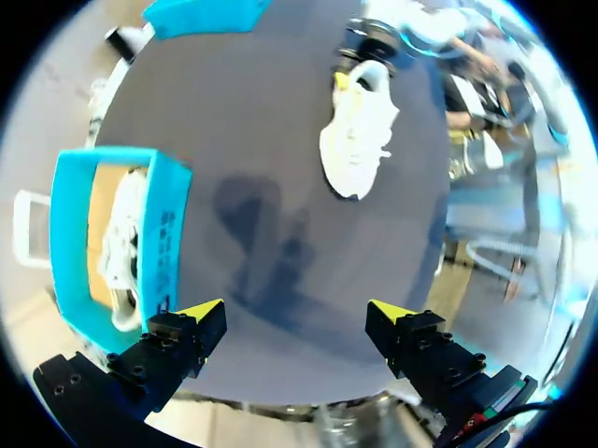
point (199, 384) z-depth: 14.2in
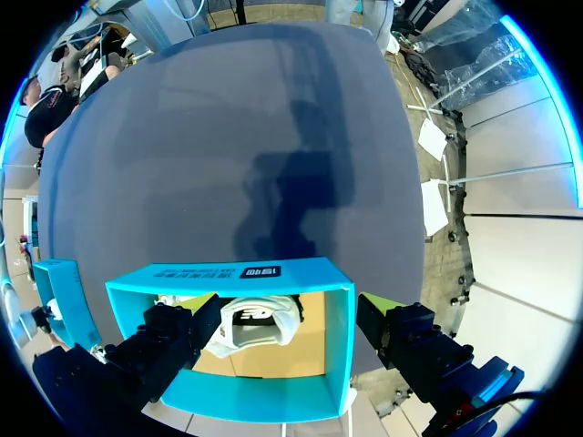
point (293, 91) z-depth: 13.0in
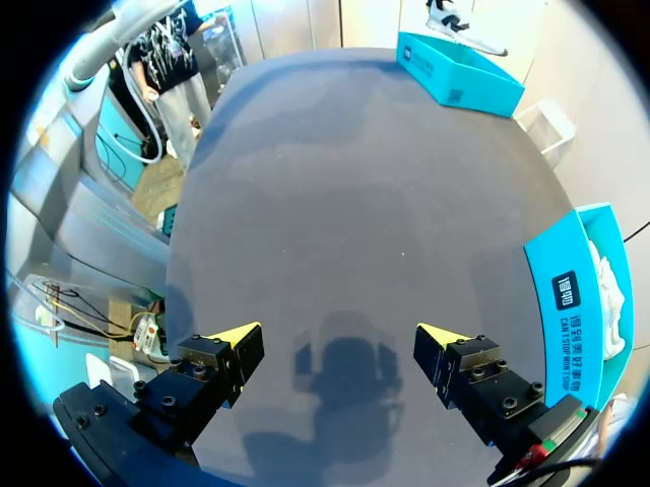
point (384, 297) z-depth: 10.6in
